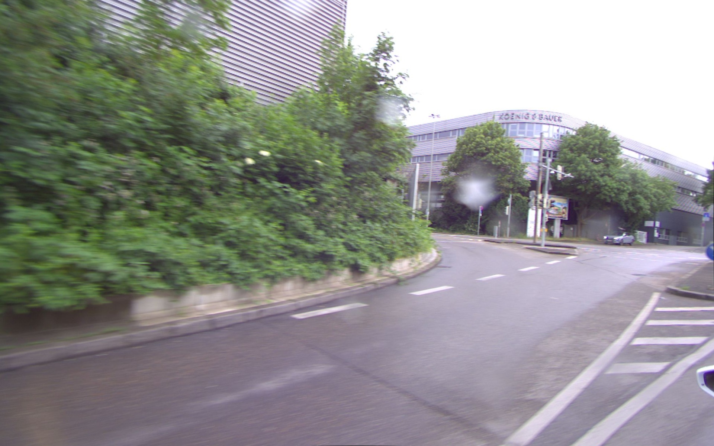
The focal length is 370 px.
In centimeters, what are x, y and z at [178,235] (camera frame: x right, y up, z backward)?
(-315, -17, -636)

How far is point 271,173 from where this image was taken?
8715 millimetres

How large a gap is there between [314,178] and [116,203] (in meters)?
4.29

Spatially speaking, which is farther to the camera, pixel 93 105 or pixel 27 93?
pixel 93 105

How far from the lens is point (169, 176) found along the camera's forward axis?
672cm

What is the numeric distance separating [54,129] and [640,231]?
273 ft

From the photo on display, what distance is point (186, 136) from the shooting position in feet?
23.8

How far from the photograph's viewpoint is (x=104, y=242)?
481 cm

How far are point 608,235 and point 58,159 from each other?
52.3 m

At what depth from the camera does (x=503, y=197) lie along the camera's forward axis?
46.5m

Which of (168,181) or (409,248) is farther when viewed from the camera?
(409,248)

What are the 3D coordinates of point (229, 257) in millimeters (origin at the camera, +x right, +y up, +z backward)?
(-2084, -492, -5866)

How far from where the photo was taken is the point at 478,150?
47127mm

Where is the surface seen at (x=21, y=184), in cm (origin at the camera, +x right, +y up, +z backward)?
(-461, 54, -499)

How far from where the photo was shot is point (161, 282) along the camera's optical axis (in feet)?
16.1

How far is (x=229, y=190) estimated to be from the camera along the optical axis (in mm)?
7381

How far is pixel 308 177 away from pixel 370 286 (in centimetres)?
296

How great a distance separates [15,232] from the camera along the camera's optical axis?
13.0ft

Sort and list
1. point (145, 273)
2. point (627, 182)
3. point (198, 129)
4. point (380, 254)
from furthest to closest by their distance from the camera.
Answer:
point (627, 182)
point (380, 254)
point (198, 129)
point (145, 273)

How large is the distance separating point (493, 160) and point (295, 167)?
42187mm

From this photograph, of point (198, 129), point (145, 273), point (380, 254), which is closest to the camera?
point (145, 273)

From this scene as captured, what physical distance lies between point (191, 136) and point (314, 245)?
316cm
